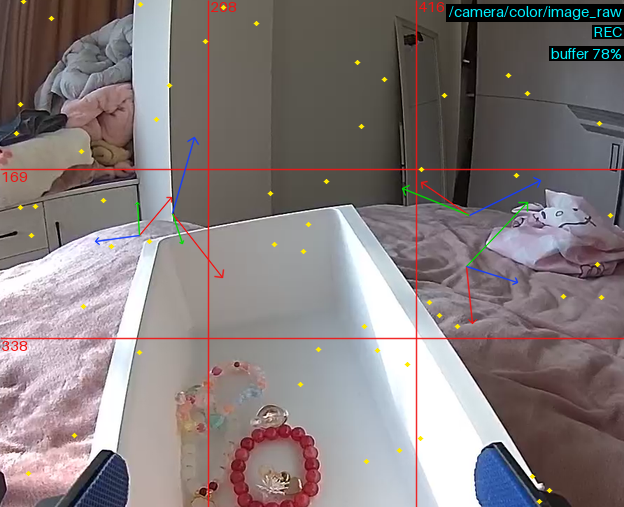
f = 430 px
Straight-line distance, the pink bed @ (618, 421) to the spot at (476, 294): 13 in.
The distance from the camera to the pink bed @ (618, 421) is 11 in.
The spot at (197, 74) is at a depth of 49 in.
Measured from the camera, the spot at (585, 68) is 68 in away.
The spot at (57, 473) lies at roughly 9 in from the camera.
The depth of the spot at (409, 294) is 10 in.
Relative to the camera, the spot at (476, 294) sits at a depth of 23 in.
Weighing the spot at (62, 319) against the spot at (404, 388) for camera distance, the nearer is the spot at (404, 388).
